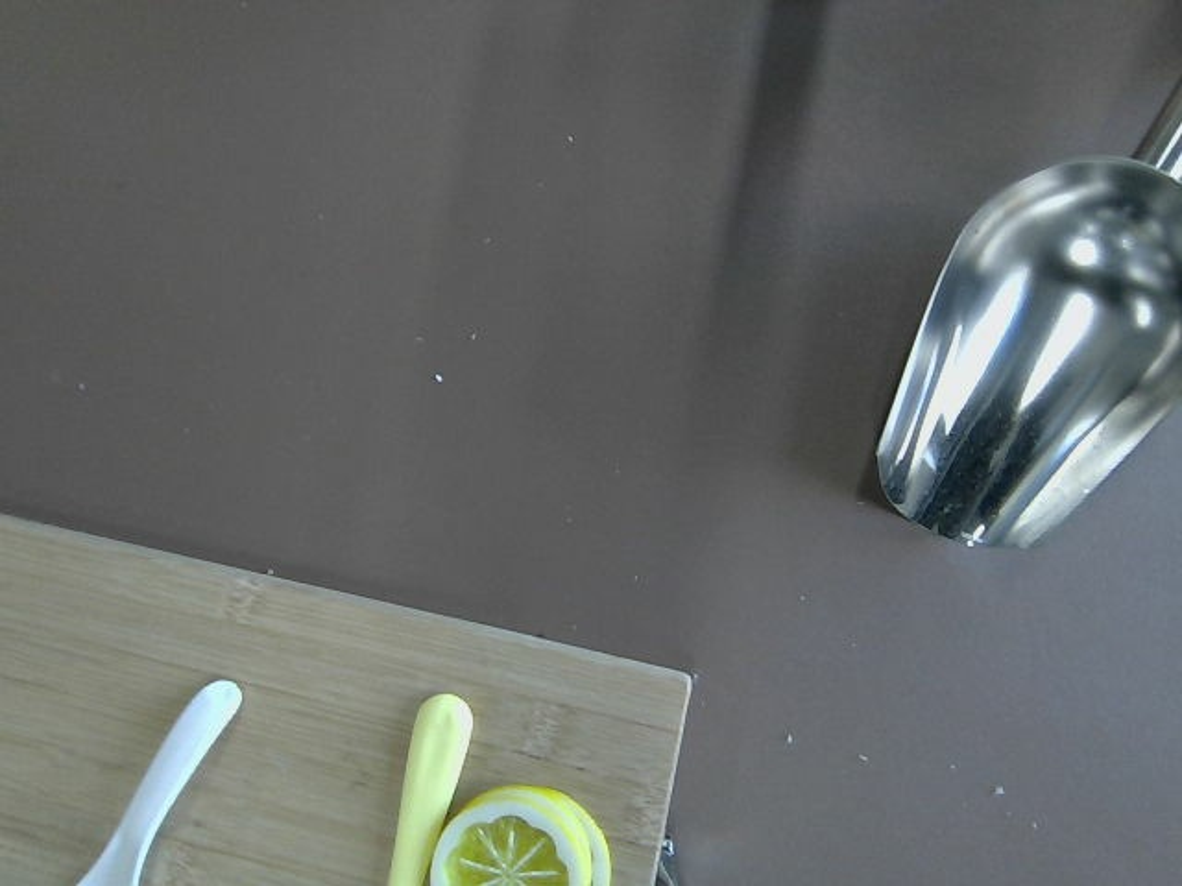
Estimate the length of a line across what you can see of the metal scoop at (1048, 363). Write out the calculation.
Real size ≈ 14.6 cm
Edges: (984, 544), (1122, 160)
Size in pixels = √((1122 − 984)² + (544 − 160)²) = 408 px
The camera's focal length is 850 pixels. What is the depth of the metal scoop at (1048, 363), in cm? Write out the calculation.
Depth = focal length × real size / size in pixels = 850 × 14.6 / 408 = 30.4 cm
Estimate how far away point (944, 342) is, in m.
0.319
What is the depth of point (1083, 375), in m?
0.315
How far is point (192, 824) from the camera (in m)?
0.345
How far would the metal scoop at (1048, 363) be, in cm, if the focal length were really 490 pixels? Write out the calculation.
Depth = focal length × real size / size in pixels = 490 × 14.6 / 408 = 17.5 cm
